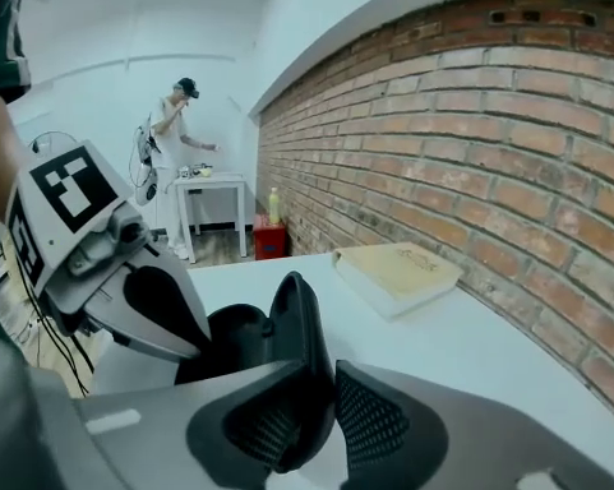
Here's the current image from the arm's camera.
Of point 418,162 and point 498,320, the one in front from the camera's view is point 498,320.
The direct distance between point 426,235 and point 418,162 works out to 18.5 cm.
Point 333,282 lies at roughly 32.6 cm from the camera.
Point 273,181 lies at roughly 159.7 cm from the camera.
The picture puts point 412,186 at a depth of 44.9 cm.
The direct distance between point 437,170 and point 273,181 works out to 138.8 cm.
The depth of point 437,170 is 38.2 cm.
